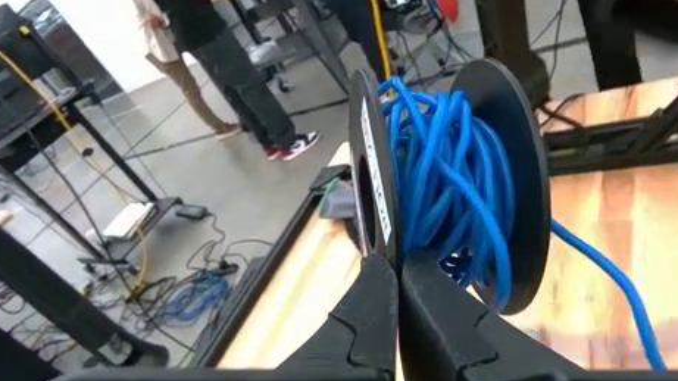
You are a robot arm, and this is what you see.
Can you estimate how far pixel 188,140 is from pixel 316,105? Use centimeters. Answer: My estimate is 148.9 centimeters.
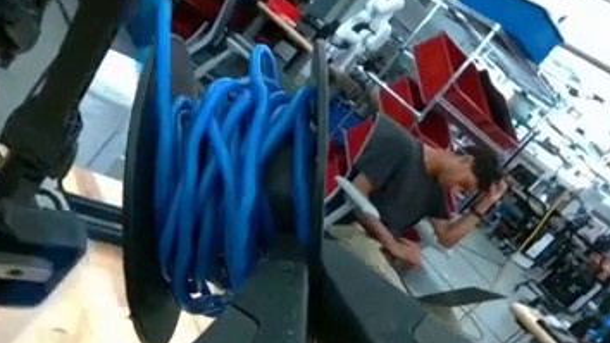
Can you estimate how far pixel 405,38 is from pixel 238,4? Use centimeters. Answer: My estimate is 128.3 centimeters.
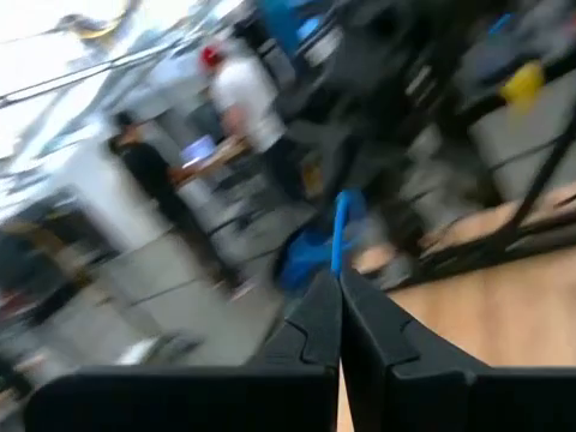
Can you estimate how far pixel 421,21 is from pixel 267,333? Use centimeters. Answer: My estimate is 241.2 centimeters.
